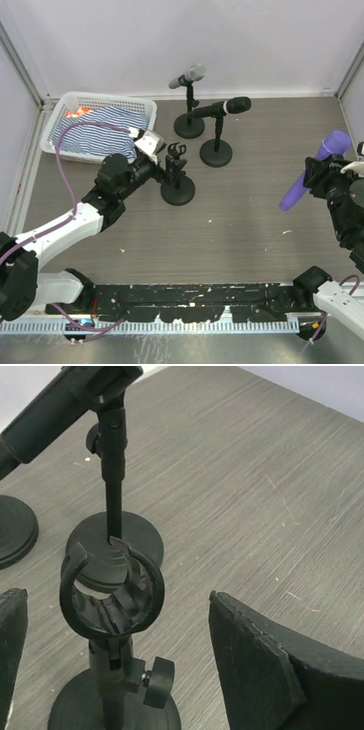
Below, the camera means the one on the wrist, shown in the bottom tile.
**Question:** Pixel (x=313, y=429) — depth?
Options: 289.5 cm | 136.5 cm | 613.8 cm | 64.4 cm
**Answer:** 64.4 cm

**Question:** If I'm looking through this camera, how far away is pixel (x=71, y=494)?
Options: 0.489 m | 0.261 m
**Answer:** 0.489 m

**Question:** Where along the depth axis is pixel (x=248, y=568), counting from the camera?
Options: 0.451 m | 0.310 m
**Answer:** 0.451 m

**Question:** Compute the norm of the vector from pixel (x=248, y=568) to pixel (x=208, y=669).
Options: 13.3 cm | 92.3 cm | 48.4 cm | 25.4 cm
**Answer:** 13.3 cm

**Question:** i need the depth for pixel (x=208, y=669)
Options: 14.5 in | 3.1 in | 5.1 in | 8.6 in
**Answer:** 14.5 in

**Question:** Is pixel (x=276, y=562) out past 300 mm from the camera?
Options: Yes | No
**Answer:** Yes

